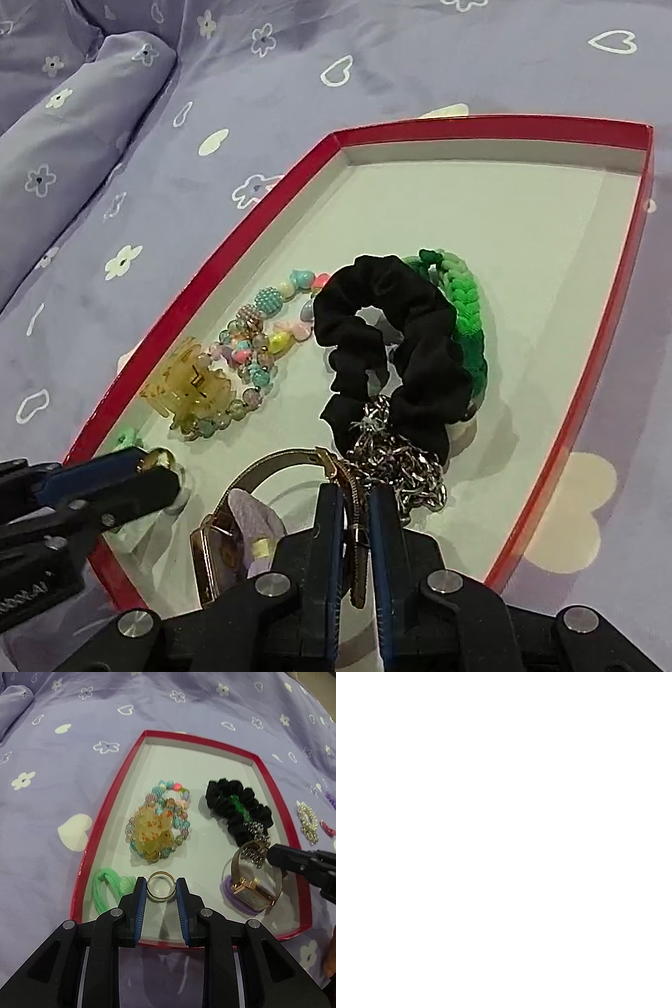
Looking at this photo, is pixel 651,160 farther from the camera than pixel 484,565? True or false?
Answer:
true
the depth at the rose-gold watch at 205,558?
Answer:
about 11.9 cm
Depth reading at pixel 31,651?
Answer:
about 13.9 cm
How much distance lies between the rose-gold watch at 205,558 and pixel 515,401, point to point?
Answer:
about 11.2 cm
From the camera, how far is pixel 128,585?
Answer:
about 15.3 cm
